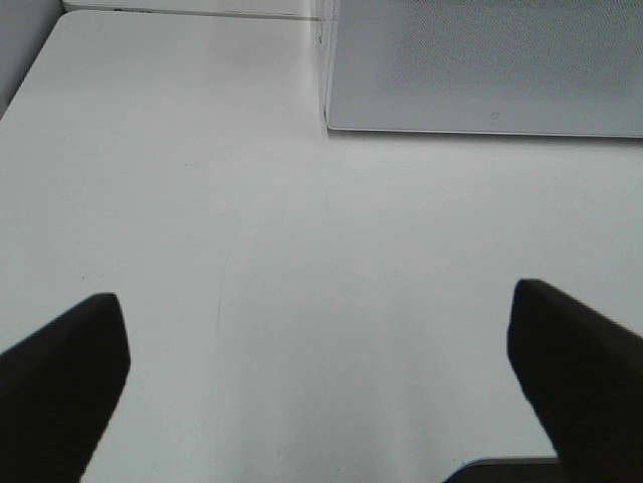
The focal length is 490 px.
**Question:** Depth reading at the counter at pixel (302, 231)?
**Answer:** 0.452 meters

**Question:** Depth reading at pixel (459, 416)?
**Answer:** 0.356 meters

**Question:** Depth reading at pixel (117, 463)?
**Answer:** 0.322 meters

